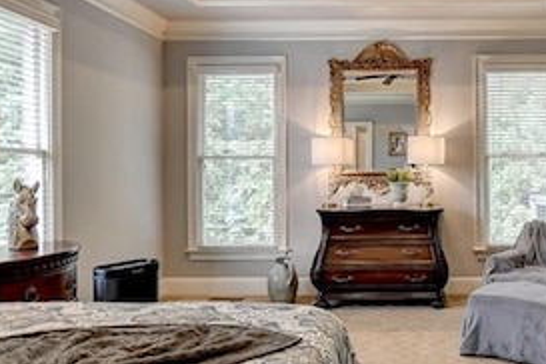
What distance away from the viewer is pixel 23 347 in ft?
6.27

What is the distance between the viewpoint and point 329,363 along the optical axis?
1.95 m

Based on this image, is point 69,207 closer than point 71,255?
No

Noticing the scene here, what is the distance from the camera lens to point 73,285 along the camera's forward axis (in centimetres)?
336

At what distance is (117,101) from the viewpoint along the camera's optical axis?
494cm

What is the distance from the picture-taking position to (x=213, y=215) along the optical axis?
5.83 m

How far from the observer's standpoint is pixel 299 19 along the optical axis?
5370 millimetres

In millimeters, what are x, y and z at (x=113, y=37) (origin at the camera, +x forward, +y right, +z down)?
(4854, -1223, -1153)

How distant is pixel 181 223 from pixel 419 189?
229 cm

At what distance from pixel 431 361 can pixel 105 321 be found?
7.42 feet

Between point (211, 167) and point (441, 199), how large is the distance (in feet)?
7.28

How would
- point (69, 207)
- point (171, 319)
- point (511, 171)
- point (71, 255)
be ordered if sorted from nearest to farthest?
point (171, 319)
point (71, 255)
point (69, 207)
point (511, 171)

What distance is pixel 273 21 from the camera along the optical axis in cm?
544

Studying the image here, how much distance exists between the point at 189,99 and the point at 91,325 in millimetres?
3814

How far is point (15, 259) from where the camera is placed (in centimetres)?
295

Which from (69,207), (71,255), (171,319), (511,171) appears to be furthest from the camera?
(511,171)

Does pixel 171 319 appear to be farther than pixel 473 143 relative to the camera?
No

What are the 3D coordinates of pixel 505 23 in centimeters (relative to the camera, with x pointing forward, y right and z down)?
(514, 215, -147)

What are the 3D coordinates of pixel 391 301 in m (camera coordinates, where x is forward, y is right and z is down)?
(5.11, 1.05, 1.03)

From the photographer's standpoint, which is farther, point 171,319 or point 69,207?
point 69,207

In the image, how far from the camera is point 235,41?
5687mm

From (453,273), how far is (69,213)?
10.8 ft

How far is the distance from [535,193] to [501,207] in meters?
0.35
